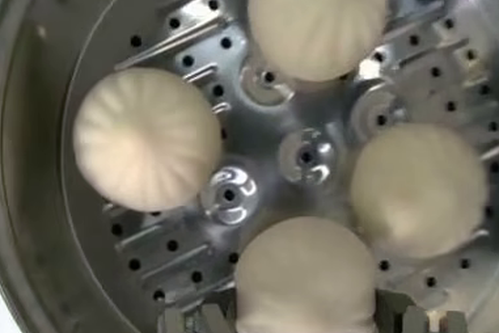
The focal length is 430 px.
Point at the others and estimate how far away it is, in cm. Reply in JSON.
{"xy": [148, 138], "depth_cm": 20.8}
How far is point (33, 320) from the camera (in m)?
0.18
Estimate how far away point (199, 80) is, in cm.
25.1
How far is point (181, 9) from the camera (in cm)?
24.9
